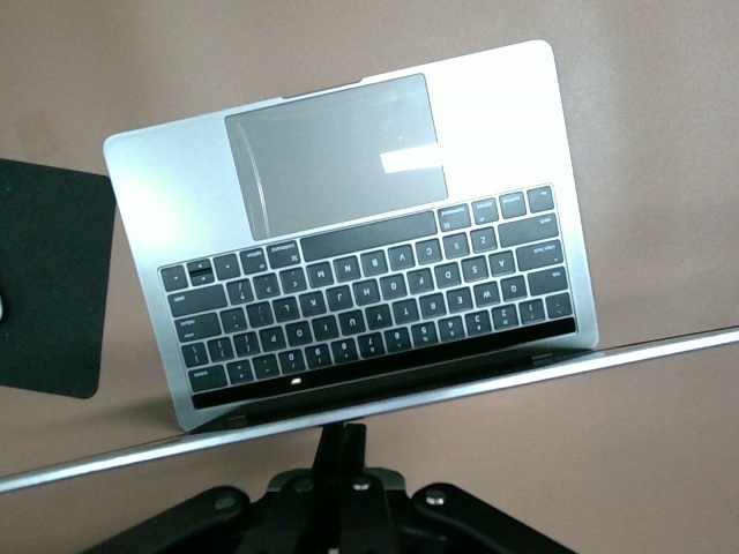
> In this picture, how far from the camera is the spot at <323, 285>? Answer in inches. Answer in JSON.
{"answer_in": 12.0}
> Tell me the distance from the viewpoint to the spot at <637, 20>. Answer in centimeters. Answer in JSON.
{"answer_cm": 29.1}
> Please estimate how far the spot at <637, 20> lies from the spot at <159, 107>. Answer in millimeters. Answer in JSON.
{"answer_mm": 323}
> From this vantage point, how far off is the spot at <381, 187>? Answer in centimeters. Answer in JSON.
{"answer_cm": 29.8}
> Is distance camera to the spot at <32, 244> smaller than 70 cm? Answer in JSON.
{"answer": true}
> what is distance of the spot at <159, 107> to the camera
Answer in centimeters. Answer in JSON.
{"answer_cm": 30.2}
